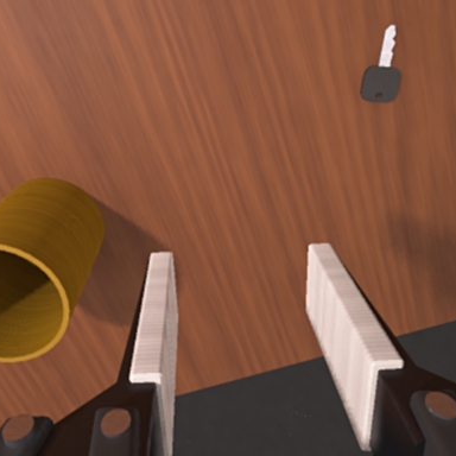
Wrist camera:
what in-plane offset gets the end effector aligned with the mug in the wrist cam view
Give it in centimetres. 14.2 centimeters to the left, 10.2 centimeters down
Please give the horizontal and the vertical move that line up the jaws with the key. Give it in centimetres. 11.0 centimeters to the right, 3.7 centimeters up
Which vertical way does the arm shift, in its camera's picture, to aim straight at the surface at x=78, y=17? up
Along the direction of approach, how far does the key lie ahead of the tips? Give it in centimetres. around 17.4 centimeters
